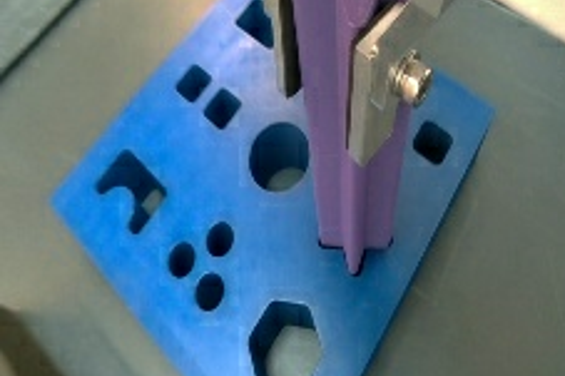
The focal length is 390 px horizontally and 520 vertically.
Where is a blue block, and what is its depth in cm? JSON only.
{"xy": [182, 160], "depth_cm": 27.9}
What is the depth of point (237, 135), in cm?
28.2
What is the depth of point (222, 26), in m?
0.322
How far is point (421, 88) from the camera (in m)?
0.119
